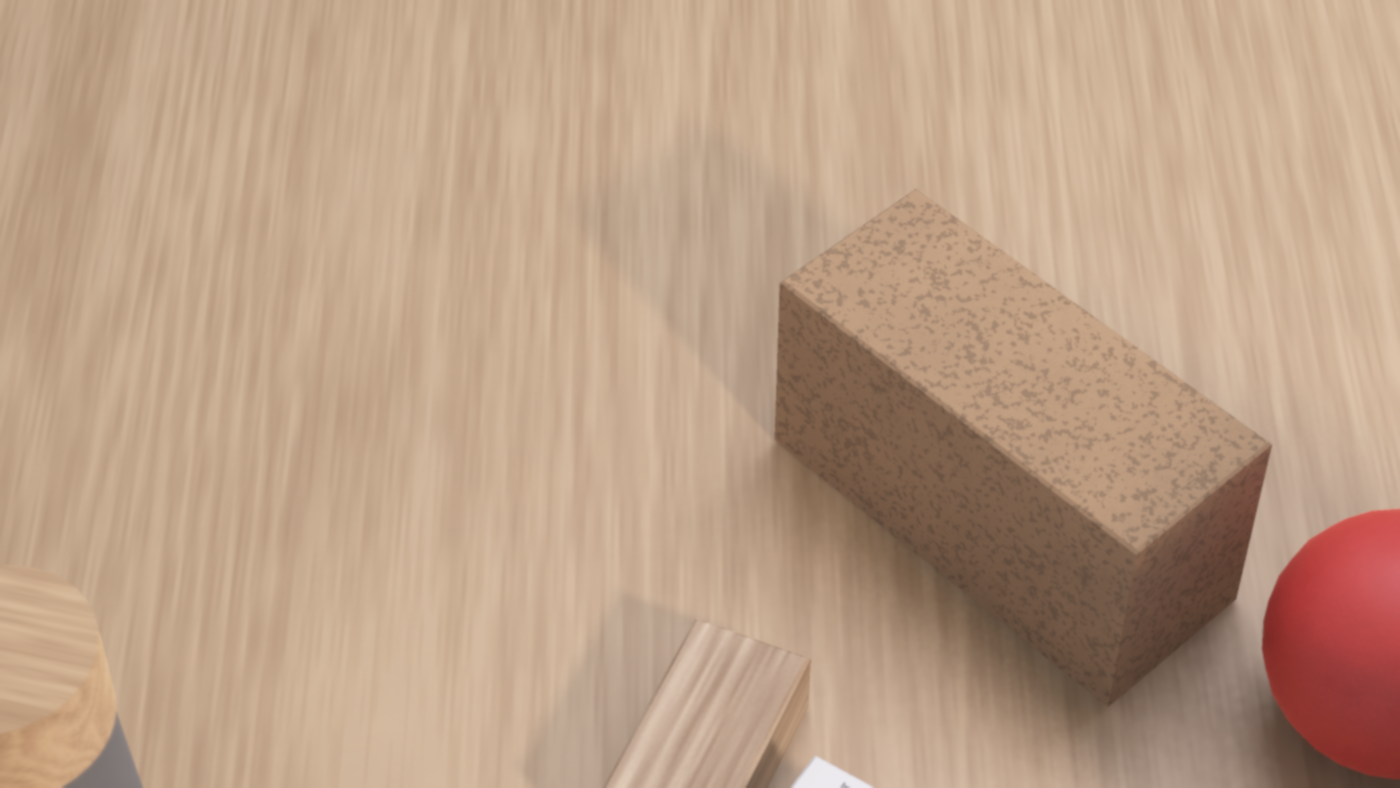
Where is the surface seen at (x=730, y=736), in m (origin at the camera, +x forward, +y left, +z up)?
(0.655, -0.007, -0.077)

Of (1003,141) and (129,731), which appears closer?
(129,731)

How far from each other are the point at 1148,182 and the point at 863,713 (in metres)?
0.197

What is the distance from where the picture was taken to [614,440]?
740mm

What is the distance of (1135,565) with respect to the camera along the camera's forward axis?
645 millimetres

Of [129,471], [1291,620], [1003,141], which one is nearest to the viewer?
[1291,620]

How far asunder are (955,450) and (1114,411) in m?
0.038

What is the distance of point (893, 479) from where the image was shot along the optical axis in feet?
2.311

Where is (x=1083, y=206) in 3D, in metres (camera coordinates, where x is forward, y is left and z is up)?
(0.796, -0.105, 0.051)

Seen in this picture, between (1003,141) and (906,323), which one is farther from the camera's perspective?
(1003,141)

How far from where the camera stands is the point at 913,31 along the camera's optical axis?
2.766 ft

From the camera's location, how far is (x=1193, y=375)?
0.755 m

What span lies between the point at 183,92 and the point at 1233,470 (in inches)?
13.10

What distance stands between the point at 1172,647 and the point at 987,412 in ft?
0.254

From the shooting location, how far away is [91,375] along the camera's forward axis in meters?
0.755

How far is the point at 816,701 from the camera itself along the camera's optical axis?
68.7 cm

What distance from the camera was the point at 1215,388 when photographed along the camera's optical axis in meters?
0.752

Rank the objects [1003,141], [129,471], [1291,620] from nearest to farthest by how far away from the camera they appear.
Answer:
1. [1291,620]
2. [129,471]
3. [1003,141]

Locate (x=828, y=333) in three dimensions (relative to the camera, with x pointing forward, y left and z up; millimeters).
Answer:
(691, -31, 14)

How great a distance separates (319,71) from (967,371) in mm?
247

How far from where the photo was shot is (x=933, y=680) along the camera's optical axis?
0.691 metres

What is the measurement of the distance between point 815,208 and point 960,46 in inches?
3.11
